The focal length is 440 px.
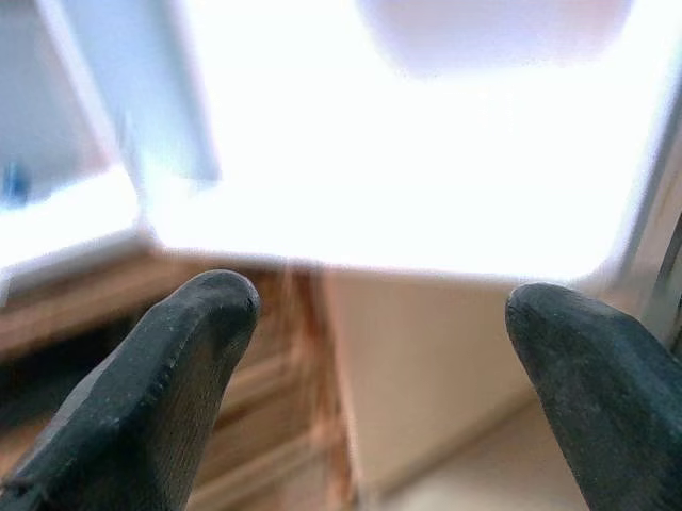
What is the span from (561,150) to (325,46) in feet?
0.482

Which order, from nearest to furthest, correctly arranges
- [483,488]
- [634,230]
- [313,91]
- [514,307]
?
[514,307] → [634,230] → [313,91] → [483,488]

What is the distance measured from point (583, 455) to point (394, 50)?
0.229 m

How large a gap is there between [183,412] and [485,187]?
8.81 inches

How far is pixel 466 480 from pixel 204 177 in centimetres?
79.7

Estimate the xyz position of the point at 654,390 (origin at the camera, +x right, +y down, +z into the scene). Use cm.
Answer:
(4.3, 1.9, 6.0)

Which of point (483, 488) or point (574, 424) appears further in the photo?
point (483, 488)

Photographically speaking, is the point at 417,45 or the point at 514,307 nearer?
the point at 514,307

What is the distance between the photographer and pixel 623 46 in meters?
0.194

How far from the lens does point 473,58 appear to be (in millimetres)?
232

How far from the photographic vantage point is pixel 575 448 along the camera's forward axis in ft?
0.255

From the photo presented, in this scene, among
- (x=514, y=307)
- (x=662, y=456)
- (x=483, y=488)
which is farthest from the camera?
(x=483, y=488)

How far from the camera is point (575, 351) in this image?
0.076 m

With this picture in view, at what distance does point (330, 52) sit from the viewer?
260mm

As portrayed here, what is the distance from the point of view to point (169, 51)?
0.906 feet

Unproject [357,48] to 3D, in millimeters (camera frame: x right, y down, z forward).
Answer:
(8, -121, 253)

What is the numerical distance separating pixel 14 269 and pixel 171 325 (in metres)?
0.394

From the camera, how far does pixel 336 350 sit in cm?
53.8

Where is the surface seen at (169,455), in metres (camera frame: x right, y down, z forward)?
(-0.026, 0.030, 0.065)

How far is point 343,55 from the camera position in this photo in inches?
10.17

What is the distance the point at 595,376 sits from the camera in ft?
0.230

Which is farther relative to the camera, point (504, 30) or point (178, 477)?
point (504, 30)

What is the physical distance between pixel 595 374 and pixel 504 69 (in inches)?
7.95
